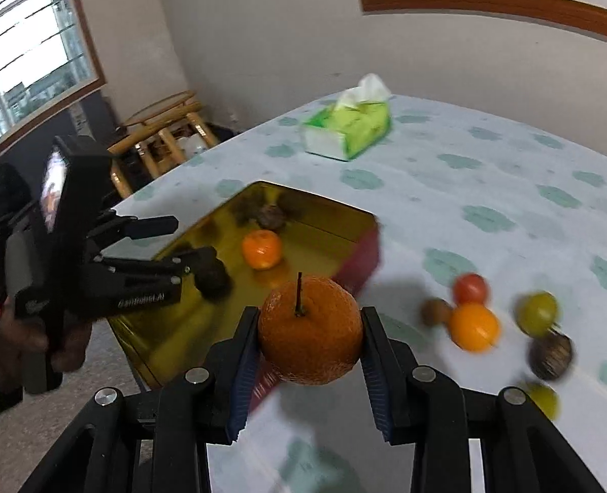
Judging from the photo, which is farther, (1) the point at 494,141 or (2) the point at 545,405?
(1) the point at 494,141

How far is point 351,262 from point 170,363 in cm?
18.8

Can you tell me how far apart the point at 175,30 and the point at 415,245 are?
2.745 metres

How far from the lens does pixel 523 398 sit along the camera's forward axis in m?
0.061

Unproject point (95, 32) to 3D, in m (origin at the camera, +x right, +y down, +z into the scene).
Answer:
(-1.791, -1.786, 1.732)

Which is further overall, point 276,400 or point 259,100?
point 259,100

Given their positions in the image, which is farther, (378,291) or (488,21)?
(488,21)

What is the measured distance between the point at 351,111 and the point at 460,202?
0.761 feet

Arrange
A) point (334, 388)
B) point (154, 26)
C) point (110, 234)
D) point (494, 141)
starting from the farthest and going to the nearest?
point (154, 26)
point (494, 141)
point (110, 234)
point (334, 388)

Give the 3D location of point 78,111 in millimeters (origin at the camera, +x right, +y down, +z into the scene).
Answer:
(-1804, -1048, 1837)

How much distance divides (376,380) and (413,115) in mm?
591

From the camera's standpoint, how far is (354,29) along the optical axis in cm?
86.4

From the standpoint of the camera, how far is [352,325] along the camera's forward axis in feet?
0.330

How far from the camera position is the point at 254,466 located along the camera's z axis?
0.589 ft

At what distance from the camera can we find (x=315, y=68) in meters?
1.136

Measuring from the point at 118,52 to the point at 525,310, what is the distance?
9.928 ft

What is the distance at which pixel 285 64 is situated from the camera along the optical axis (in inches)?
49.74

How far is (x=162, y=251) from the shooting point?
0.305 meters

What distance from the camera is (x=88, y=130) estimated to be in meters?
1.932

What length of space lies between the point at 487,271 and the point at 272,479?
0.832ft

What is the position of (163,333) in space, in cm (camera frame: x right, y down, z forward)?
(-14.2, 8.9, 28.5)

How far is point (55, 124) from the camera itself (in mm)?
1750

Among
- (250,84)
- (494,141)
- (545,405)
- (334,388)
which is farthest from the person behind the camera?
(250,84)
